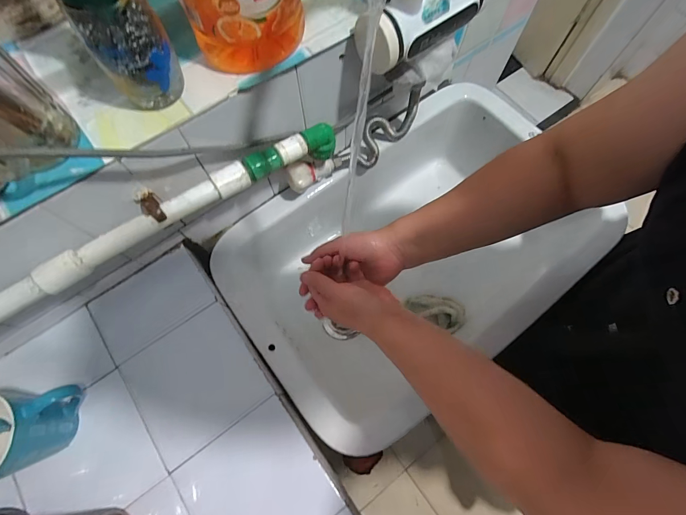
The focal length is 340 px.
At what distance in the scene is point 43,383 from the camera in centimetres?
43.4

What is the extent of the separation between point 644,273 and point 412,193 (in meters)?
0.458

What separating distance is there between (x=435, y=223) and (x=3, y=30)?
18.80 inches

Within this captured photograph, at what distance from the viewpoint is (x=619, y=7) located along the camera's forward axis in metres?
1.138

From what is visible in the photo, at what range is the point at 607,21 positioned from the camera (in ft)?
3.885

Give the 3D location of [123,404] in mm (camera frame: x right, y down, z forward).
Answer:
(-280, 188, 430)

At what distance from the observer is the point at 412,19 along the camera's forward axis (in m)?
0.370

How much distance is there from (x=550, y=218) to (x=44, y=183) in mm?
516

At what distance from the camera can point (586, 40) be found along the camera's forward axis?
50.76 inches

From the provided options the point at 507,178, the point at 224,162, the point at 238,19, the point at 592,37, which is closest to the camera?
the point at 238,19

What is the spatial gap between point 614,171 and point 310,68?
0.333 metres

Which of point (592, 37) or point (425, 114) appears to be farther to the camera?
point (592, 37)

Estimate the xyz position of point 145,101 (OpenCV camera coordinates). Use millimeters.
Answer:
(-201, -159, 344)

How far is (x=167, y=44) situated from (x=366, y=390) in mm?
480

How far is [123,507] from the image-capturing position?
390mm

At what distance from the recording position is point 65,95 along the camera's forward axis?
0.352m

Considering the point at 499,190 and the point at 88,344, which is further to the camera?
the point at 88,344

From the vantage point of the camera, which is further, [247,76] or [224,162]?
[224,162]

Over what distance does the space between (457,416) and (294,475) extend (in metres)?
0.245

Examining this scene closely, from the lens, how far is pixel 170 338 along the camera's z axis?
0.458 meters

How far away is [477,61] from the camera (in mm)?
646

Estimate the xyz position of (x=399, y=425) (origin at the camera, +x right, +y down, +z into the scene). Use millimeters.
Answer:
(77, 228, 458)

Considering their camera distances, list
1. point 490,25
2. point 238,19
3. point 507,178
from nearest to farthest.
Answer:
point 238,19 < point 507,178 < point 490,25
